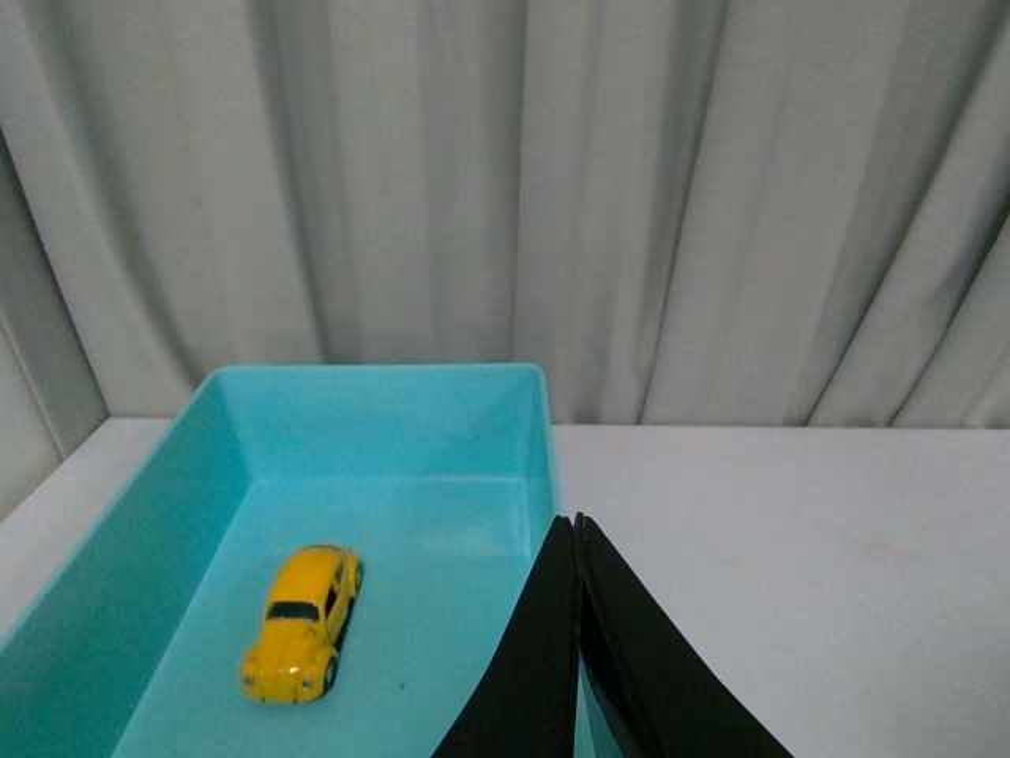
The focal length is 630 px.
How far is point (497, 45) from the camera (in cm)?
41.8
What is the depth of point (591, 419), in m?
0.583
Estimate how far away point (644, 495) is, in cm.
50.3
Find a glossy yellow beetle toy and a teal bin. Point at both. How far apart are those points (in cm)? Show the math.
Glossy yellow beetle toy: pixel (289, 667), depth ~ 33.4 cm
Teal bin: pixel (418, 466), depth ~ 50.0 cm
Gap across the image ~ 9.9 cm
Depth gap = 50.0 - 33.4 = 16.6 cm
Distance = sqrt(gap across the image**2 + depth gap**2) = sqrt(9.9**2 + 16.6**2) = 19.3 cm
